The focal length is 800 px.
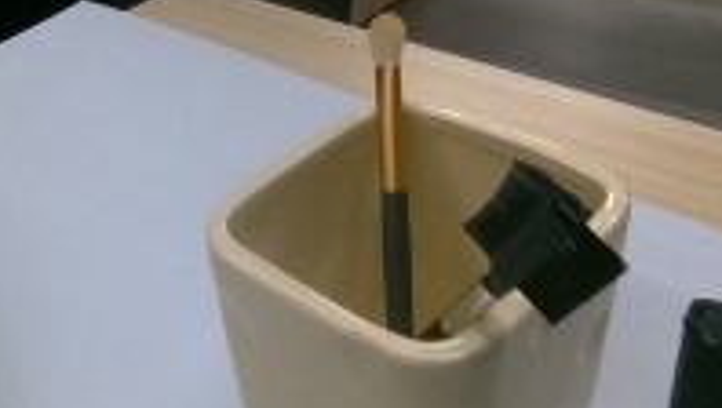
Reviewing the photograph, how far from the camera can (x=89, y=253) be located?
1.192 ft

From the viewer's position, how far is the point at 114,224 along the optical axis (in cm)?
38.1

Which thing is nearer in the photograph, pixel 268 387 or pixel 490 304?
pixel 490 304

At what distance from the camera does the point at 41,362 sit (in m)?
0.309

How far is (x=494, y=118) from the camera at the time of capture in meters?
0.472

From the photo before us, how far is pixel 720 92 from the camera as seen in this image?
1631mm

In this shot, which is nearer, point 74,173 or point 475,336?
point 475,336

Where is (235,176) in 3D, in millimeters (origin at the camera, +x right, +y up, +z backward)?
(-65, 14, -406)

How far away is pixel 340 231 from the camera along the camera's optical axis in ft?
0.805

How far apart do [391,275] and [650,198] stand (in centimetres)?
21.6

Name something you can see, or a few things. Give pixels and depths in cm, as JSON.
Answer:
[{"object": "table", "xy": [16, 209], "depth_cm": 39.6}, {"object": "cup", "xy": [413, 373], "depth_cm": 16.2}, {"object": "brush", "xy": [391, 154], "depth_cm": 22.9}]

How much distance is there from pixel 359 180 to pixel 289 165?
0.103 ft

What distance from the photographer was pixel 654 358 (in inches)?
11.76

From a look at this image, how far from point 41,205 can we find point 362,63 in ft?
0.768

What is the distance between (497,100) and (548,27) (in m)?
1.495

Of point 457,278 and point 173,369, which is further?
point 173,369

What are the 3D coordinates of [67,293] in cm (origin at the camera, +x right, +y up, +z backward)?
(-13.3, -4.0, -34.2)

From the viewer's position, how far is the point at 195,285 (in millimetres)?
342
